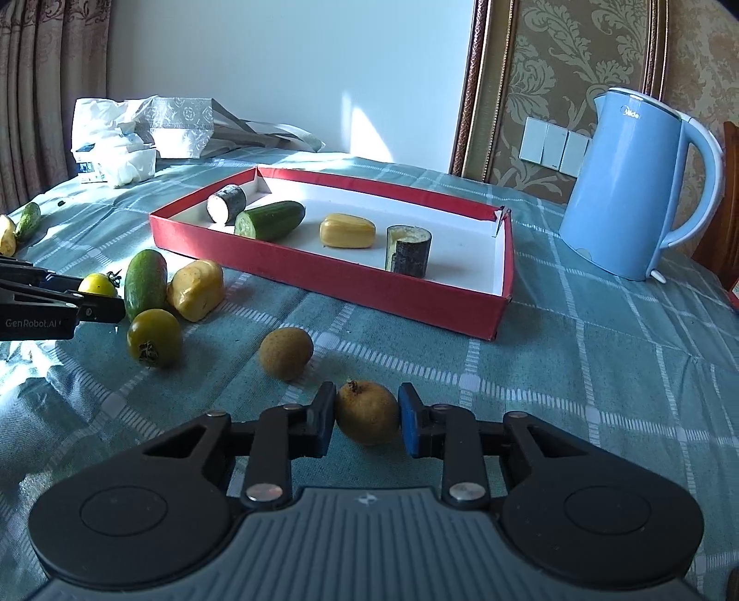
**Question:** Which sits in front relative to the camera, the woven checked cloth at (601, 370) or the smooth satin plastic kettle at (633, 194)?
**Answer:** The woven checked cloth.

**Question:** What's the depth of the matt red cardboard tray at (351, 287) in this frame?
**Answer:** 23.5 centimetres.

**Question:** Which lies at the greater depth: the rough-skinned brown fruit at (367, 412) or the spot at (348, 135)?
**Answer:** The spot at (348, 135).

**Question:** For the log: distance between the spot at (348, 135) and the matt red cardboard tray at (351, 287)?
**Answer:** 65.9 centimetres.

**Question:** Can you tell if the spot at (375, 237) is more than 50 centimetres away from the camera? Yes or no?
**Answer:** No.

